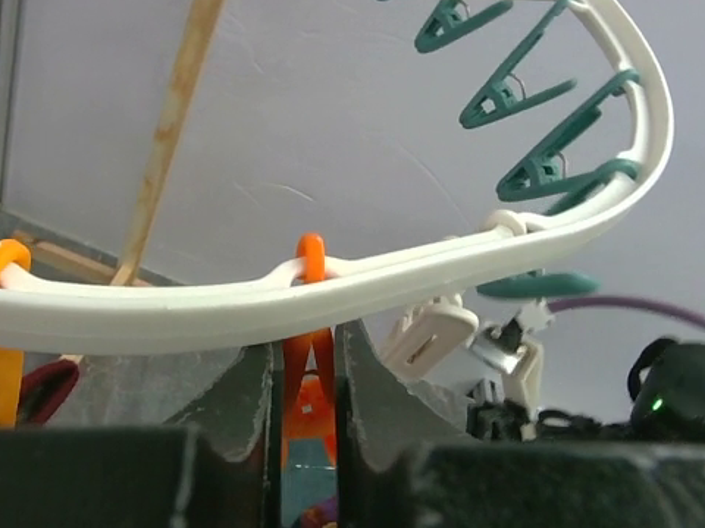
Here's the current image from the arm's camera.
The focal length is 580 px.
Please tell me the depth of point (566,370) as seen from the camera.
83.2 cm
what is distance of point (240,270) to the camera
76.7 cm
What's the length of the vector from point (268,160) to point (429,461)?
65.4 cm
the depth at point (169,499)?
3.7 cm
closer one? point (429,461) / point (425,119)
Point (429,461)
Looking at this photo, what's the depth of point (268,160)?
67.1 cm
Find the depth of point (72,229).
74.5 cm
